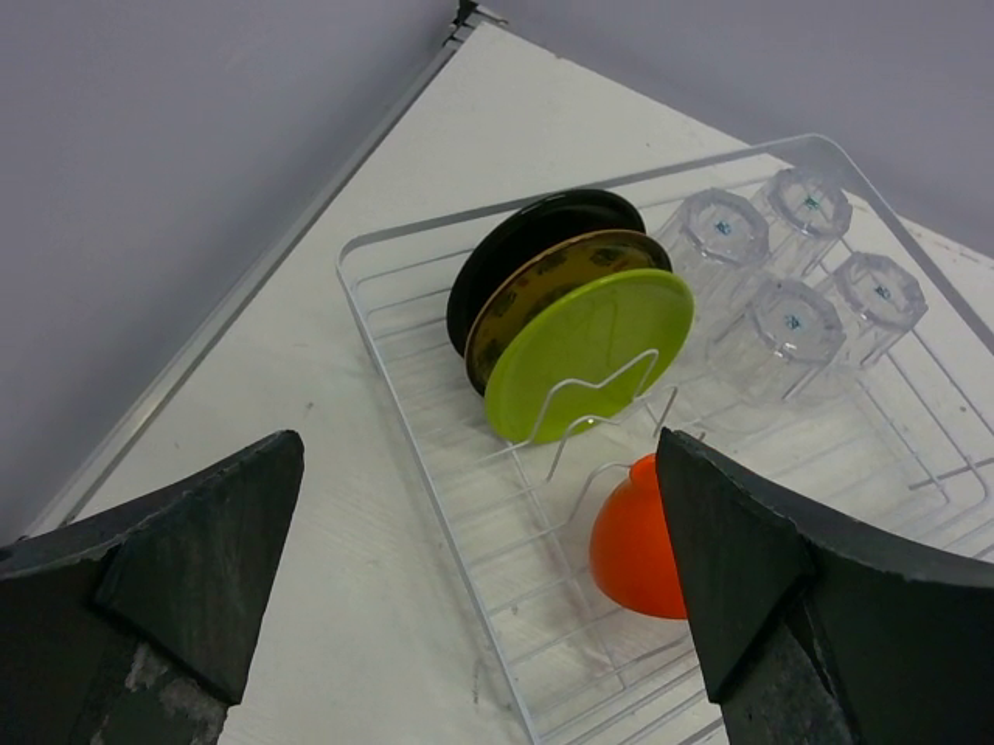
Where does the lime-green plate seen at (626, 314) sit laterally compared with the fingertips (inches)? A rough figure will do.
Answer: Best guess: 3in right.
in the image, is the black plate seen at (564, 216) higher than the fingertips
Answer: Yes.
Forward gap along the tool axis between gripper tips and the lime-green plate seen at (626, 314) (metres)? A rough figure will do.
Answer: Approx. 0.18m.
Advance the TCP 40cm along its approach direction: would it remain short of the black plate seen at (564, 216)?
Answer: No.
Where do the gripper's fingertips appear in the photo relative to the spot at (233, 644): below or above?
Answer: In the photo, the gripper's fingertips are above the spot at (233, 644).
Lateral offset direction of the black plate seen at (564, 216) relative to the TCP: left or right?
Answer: Confirmed: right.
